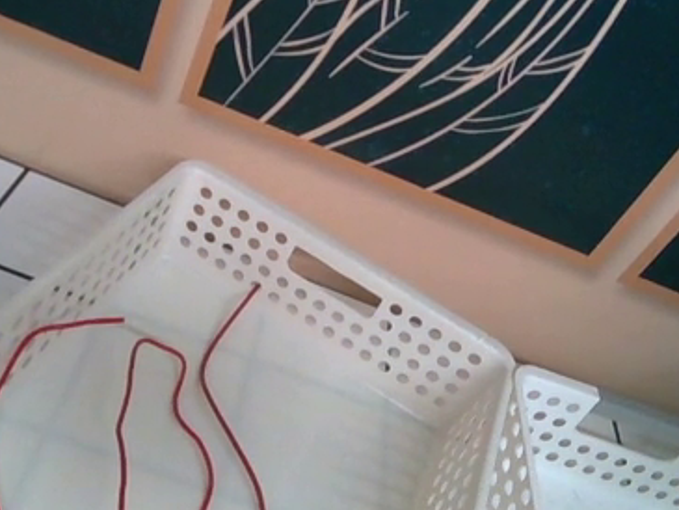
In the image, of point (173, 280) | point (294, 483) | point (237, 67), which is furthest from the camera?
point (173, 280)

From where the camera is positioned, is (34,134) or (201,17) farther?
(34,134)

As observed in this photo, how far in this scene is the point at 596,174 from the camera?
50.7 centimetres

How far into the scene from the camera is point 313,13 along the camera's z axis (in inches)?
17.65

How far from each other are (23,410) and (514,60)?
1.165 feet

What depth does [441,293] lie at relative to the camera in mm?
584

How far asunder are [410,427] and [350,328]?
0.077m

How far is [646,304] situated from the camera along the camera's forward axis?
578mm

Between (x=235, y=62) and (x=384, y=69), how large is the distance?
98mm

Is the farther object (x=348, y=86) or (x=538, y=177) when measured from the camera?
(x=538, y=177)

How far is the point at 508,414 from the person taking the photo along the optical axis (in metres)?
0.459

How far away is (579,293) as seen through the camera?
1.885ft

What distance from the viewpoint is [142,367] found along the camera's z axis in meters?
0.452

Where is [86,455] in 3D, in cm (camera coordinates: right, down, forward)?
(-13.6, 10.7, 39.9)

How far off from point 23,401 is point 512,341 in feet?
1.238

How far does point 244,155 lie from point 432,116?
0.135 meters

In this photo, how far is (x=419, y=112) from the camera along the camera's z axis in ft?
1.598

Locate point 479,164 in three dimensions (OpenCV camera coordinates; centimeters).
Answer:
(9.6, -6.3, 50.9)

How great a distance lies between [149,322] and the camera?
18.83 inches

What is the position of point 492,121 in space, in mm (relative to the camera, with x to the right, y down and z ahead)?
(101, -89, 488)

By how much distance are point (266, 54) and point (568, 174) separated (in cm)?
22.1

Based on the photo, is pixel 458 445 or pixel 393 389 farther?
pixel 393 389

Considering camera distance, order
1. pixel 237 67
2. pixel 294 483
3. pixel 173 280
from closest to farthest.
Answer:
pixel 294 483, pixel 237 67, pixel 173 280
